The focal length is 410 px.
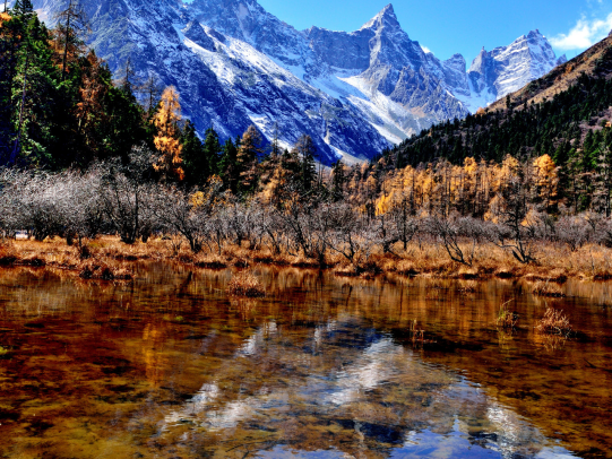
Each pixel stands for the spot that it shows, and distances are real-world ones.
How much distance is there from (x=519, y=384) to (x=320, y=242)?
1064 inches

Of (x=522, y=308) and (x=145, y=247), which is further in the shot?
(x=145, y=247)

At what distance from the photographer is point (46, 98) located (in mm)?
43325

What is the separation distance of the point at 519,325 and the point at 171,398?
1339 cm

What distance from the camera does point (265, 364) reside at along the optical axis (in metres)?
10.2

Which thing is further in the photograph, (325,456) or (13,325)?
(13,325)

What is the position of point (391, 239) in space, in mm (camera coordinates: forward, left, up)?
(37078, -7791, -871)

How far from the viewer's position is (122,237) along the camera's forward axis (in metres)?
36.3

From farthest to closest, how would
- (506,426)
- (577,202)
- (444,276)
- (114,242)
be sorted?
(577,202)
(114,242)
(444,276)
(506,426)

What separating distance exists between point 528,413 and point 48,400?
8811 millimetres

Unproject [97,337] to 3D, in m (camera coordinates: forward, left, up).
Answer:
(11.37, 5.65, -2.94)

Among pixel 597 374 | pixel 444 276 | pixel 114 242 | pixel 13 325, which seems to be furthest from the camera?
pixel 114 242

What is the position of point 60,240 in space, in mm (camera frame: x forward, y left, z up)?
(33783, 19762, -867)

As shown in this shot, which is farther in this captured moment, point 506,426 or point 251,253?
point 251,253

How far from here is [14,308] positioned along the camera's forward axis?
14154mm

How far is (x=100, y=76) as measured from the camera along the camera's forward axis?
163 ft

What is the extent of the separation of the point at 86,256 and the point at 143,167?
59.2ft

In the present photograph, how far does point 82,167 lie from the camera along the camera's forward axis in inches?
1823

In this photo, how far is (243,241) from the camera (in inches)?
1765

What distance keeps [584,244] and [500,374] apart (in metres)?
39.1

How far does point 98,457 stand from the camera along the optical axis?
5.68 metres

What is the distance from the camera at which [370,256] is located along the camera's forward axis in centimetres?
3523

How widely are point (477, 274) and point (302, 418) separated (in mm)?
27051
